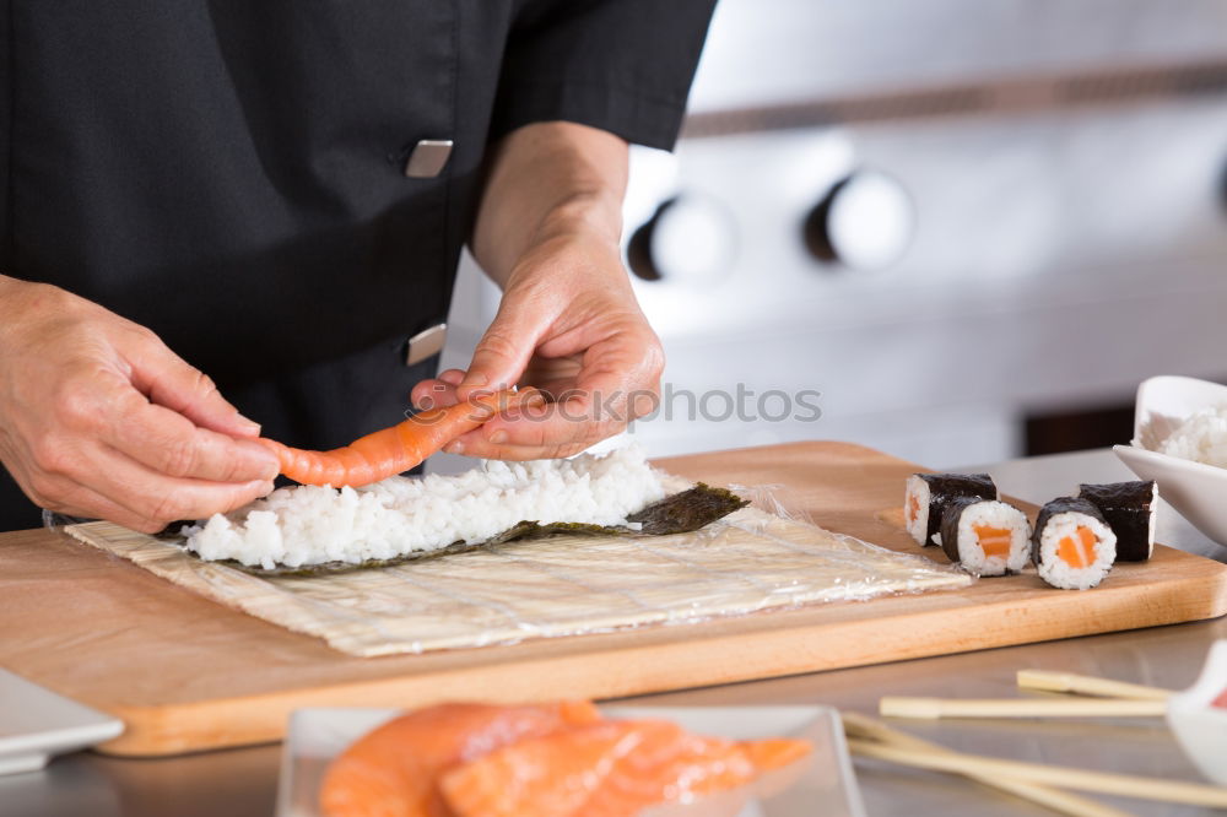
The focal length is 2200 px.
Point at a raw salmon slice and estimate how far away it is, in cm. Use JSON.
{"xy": [605, 772], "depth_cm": 61.5}
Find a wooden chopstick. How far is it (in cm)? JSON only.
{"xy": [1019, 709], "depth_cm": 70.3}
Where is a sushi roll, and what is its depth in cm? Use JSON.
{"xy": [985, 536], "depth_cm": 83.8}
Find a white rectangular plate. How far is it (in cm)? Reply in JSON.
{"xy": [723, 721], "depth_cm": 66.0}
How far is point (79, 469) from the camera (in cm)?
83.7
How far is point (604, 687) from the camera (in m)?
0.747
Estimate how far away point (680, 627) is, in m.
0.776
